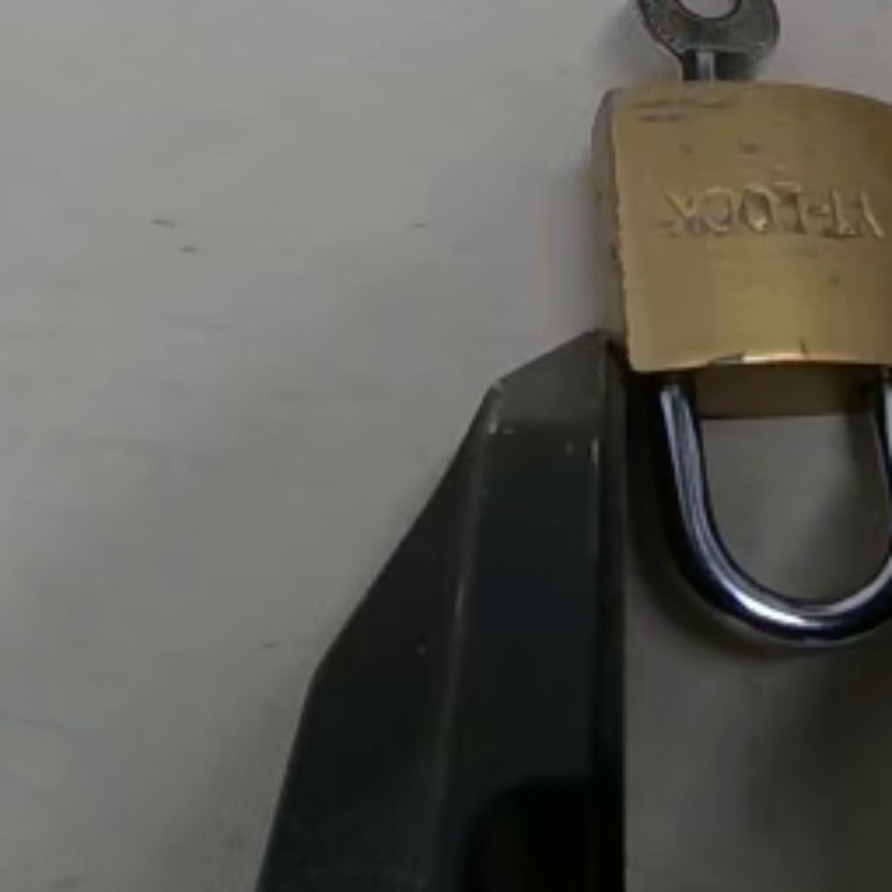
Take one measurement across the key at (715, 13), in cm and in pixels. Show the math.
Physical span ≈ 1.1 cm
Edge pixels: (641, 13), (778, 13)
Span in pixels = 778 - 641 = 137 px
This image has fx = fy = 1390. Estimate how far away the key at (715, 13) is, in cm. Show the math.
Distance = focal length × physical span / span in pixels = 1390 × 1.1 / 137 = 11.2 cm
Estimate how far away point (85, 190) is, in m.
0.100
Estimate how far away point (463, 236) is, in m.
0.103
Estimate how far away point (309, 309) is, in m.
0.098
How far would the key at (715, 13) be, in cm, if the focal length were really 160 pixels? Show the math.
Distance = focal length × physical span / span in pixels = 160 × 1.1 / 137 = 1.3 cm
